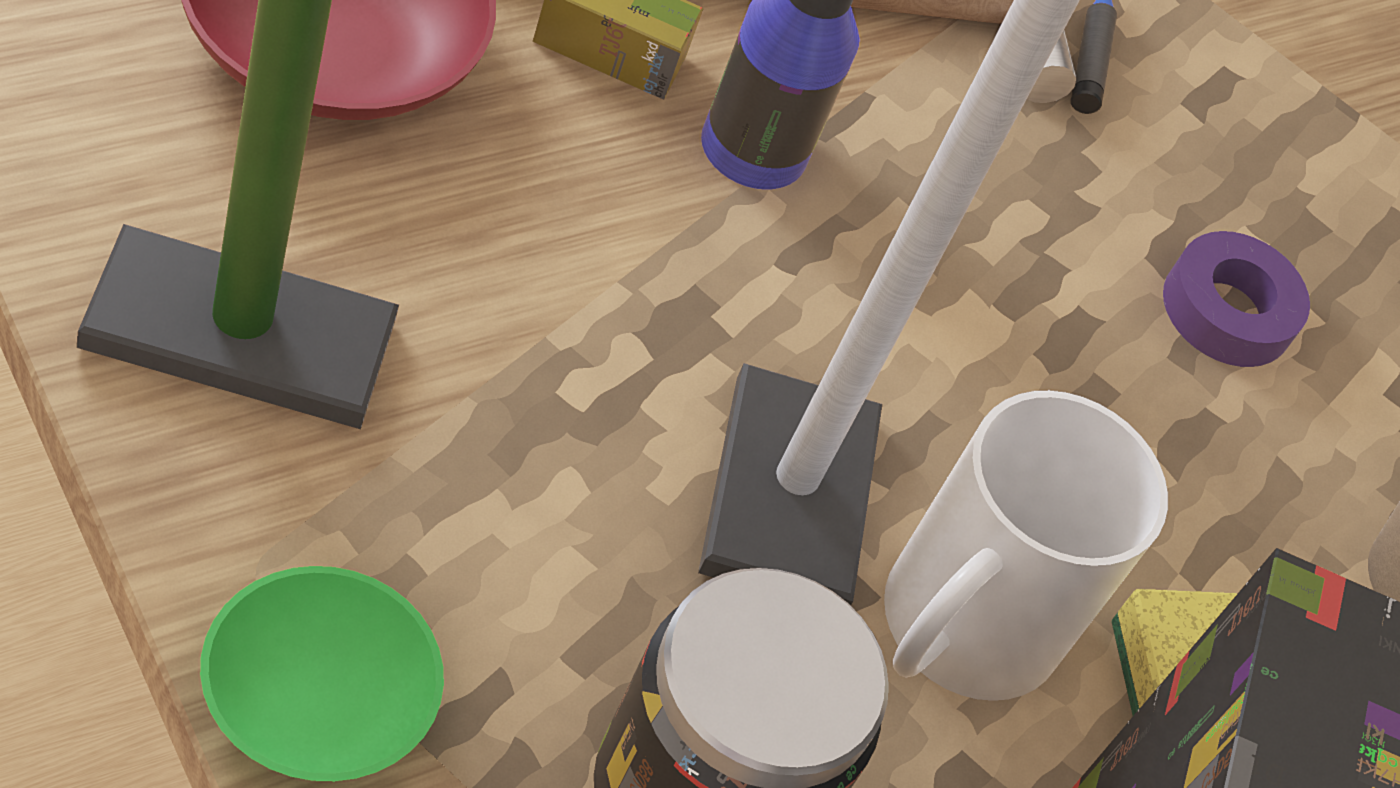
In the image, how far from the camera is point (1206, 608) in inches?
38.36

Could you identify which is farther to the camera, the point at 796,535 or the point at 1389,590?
the point at 1389,590

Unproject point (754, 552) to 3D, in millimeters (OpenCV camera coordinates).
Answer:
(22, 63, 947)

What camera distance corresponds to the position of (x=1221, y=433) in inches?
41.95

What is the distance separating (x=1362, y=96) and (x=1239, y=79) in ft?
0.227

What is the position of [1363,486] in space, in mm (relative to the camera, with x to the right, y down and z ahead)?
(298, 41, 1069)

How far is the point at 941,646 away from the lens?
0.927 m

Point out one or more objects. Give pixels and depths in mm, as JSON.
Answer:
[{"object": "bowl", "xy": [322, 673], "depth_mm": 880}]

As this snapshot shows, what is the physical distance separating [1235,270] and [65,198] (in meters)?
0.528

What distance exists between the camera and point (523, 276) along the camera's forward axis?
1.017 meters

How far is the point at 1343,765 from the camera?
0.745m

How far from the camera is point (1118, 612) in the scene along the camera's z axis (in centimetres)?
98.3

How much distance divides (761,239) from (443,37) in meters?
0.169

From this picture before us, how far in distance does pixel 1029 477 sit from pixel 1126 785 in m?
0.151

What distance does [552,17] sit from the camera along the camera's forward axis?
1081mm

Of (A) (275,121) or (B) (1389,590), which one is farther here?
(B) (1389,590)

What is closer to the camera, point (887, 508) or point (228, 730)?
point (228, 730)

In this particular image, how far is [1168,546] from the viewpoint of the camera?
3.349 ft
